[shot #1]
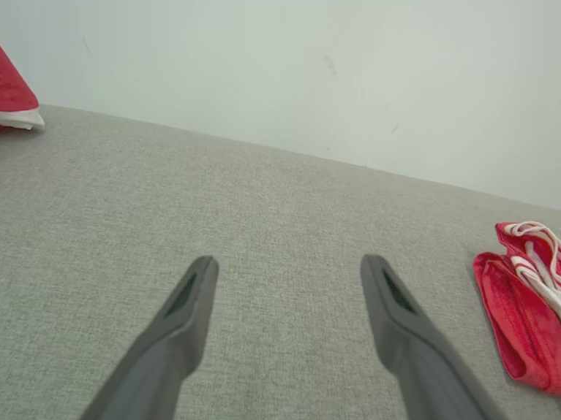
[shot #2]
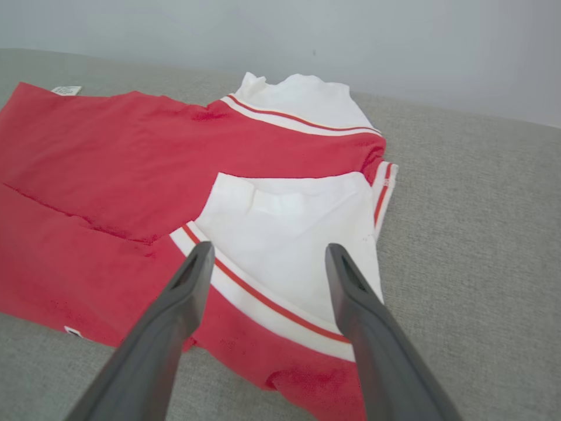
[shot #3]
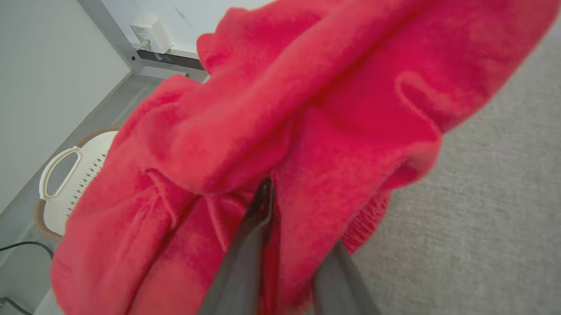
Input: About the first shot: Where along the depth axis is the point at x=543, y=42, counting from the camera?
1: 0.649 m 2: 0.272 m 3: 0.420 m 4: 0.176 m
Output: 1
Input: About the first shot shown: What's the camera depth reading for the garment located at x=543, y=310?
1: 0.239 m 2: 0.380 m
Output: 1
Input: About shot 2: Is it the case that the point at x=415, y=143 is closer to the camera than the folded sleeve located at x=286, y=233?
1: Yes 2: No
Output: 2
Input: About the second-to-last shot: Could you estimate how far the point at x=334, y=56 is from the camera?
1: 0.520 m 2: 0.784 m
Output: 1
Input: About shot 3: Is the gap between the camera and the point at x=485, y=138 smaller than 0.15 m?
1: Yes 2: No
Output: 1
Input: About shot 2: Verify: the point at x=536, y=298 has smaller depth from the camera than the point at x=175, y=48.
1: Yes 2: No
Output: 1
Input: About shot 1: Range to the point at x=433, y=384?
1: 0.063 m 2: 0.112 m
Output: 1
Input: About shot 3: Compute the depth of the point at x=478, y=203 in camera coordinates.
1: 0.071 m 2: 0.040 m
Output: 1
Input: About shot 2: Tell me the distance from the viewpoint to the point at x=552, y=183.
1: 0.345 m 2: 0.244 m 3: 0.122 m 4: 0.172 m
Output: 2
